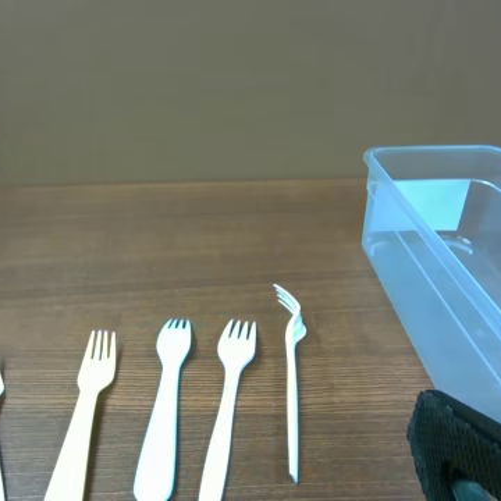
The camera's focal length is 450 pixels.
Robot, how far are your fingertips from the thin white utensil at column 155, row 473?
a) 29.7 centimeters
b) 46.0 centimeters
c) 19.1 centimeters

c)

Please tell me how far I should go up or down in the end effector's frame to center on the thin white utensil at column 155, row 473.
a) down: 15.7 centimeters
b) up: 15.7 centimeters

a)

